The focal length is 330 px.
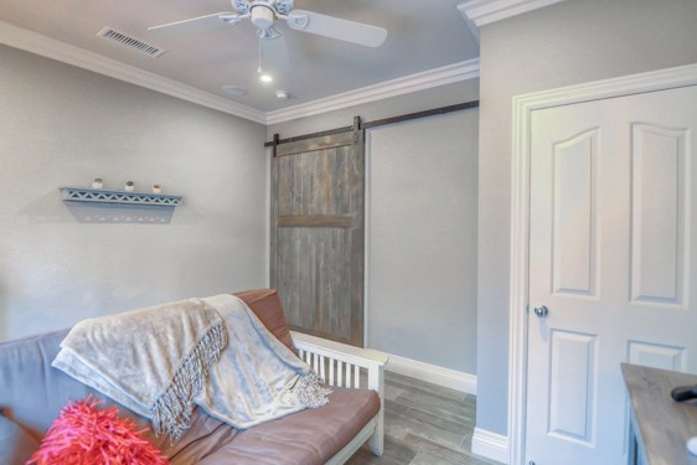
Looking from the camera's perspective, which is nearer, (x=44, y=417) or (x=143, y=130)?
(x=44, y=417)

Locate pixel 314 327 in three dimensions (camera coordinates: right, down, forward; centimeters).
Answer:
(-37, 104, 361)

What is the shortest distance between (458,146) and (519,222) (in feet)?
3.83

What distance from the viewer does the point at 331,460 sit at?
1.58 m

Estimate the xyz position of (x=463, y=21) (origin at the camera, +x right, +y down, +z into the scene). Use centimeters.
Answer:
(74, -137, 217)

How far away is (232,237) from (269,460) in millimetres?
2743

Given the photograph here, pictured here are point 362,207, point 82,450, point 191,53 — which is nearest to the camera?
point 82,450

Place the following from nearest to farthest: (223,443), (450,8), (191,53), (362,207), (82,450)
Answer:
(82,450) < (223,443) < (450,8) < (191,53) < (362,207)

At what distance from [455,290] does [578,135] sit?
152cm

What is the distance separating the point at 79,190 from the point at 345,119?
7.87 ft

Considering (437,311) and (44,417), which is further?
(437,311)

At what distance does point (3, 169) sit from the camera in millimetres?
2272

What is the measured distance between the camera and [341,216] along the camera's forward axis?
342 cm

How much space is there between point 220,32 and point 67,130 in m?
1.44

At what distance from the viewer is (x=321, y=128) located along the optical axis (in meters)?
3.65

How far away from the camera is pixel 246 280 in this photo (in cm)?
390

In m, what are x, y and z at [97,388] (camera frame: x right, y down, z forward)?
(-1.01, 0.63, 1.32)

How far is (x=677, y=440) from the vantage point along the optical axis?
0.81 meters

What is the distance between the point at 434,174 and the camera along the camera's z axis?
2970 millimetres

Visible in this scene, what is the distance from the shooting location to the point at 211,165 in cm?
354

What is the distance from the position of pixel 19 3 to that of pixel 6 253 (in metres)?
1.61

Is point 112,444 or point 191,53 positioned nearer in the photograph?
point 112,444

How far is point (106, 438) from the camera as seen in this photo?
1.07m
